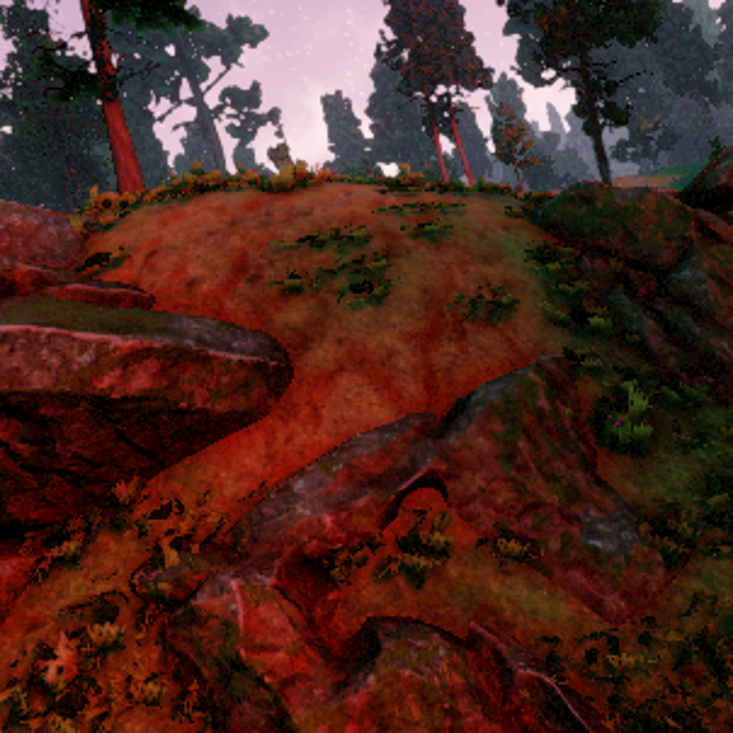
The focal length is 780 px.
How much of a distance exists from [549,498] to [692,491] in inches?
64.3

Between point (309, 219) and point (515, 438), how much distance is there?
4618 mm

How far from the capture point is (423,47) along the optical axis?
228 feet

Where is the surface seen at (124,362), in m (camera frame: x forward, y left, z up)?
(7.36, 2.08, 0.09)

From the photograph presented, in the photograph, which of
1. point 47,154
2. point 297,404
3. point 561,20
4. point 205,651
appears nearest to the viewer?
point 205,651

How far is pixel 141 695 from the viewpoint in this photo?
6715 mm

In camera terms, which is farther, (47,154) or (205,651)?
(47,154)

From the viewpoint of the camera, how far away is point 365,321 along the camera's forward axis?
8.86 metres

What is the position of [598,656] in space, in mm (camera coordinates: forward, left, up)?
(6547, -1930, -2321)

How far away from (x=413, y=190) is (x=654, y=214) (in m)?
3.63

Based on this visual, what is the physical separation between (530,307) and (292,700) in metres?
5.14

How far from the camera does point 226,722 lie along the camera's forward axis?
6.45 m

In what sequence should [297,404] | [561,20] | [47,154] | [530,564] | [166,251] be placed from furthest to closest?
[47,154], [561,20], [166,251], [297,404], [530,564]

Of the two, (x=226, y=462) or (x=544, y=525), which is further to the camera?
(x=226, y=462)

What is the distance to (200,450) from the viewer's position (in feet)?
26.0

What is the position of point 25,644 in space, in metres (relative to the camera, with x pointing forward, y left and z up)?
(7.22, 2.69, -2.17)

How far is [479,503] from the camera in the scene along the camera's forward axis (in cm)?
737

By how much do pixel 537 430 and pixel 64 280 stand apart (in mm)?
5678

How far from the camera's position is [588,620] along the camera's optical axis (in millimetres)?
6787

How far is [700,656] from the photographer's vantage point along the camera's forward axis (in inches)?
258

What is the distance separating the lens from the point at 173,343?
302 inches

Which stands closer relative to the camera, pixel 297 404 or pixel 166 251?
pixel 297 404

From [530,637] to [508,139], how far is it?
223 feet
